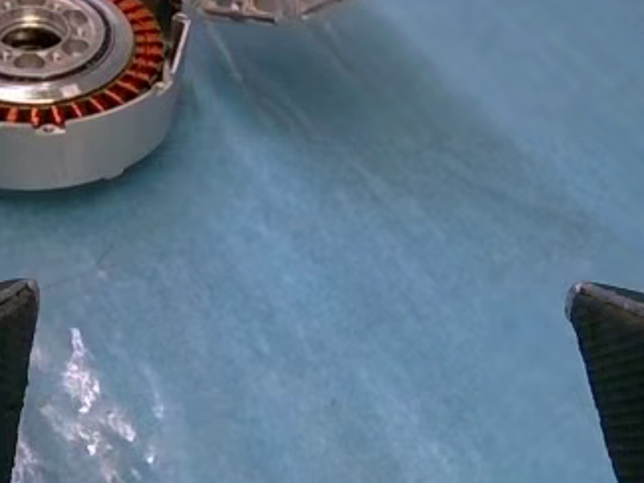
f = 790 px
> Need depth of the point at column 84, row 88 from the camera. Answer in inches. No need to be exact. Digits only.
8
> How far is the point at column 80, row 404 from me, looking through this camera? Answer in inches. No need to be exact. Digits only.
7
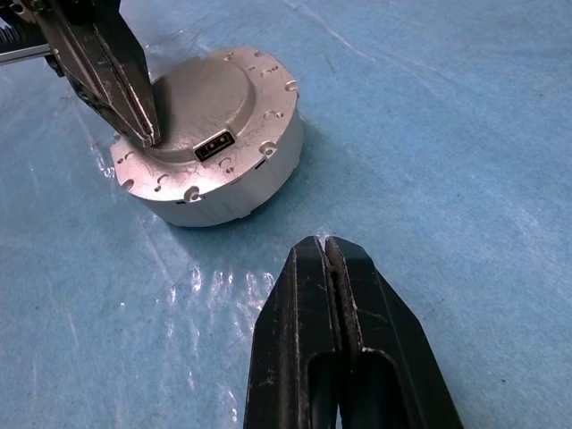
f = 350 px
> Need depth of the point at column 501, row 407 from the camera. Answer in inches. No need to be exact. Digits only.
4
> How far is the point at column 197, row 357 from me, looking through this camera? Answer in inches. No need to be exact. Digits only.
6
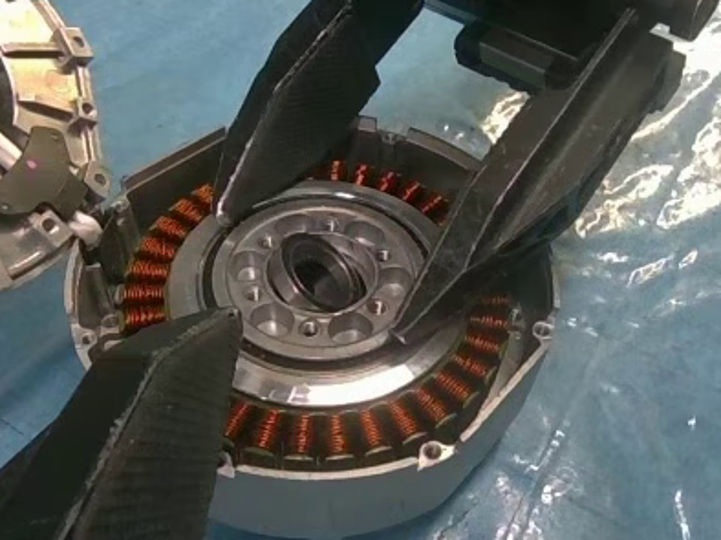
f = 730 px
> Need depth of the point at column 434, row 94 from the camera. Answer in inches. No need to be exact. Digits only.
9
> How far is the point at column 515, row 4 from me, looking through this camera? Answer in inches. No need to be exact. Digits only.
6
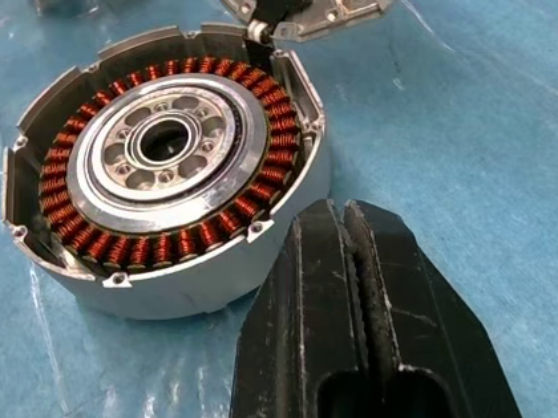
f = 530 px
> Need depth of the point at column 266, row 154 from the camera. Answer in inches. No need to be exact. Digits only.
6
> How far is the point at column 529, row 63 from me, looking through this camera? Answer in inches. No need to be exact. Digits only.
7
